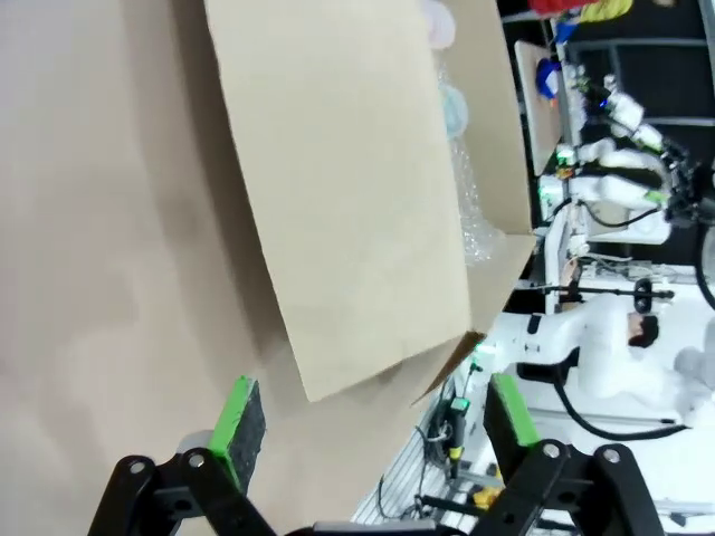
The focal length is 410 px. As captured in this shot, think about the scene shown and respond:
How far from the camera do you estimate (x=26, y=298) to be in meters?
0.136

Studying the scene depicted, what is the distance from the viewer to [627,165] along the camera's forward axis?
6.915 feet

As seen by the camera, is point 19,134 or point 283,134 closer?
point 19,134

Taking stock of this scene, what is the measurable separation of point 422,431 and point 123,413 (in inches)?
29.35

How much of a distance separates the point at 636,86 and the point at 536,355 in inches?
162.49

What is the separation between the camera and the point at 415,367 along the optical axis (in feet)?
1.433

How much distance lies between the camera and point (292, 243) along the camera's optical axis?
0.213 m

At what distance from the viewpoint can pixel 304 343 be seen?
0.750ft

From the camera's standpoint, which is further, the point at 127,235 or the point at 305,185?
the point at 305,185

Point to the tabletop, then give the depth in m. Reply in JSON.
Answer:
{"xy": [102, 223], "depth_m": 0.167}

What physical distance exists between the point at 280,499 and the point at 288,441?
0.049 meters

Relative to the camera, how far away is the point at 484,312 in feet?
1.030

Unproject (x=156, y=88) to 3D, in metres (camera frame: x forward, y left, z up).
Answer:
(0.184, 0.108, 0.100)

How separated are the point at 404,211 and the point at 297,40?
116mm

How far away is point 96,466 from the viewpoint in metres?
0.159

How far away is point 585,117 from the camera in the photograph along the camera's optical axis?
3965 millimetres

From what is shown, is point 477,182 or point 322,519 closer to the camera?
point 322,519

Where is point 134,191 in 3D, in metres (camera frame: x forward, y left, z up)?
(0.181, 0.112, 0.042)
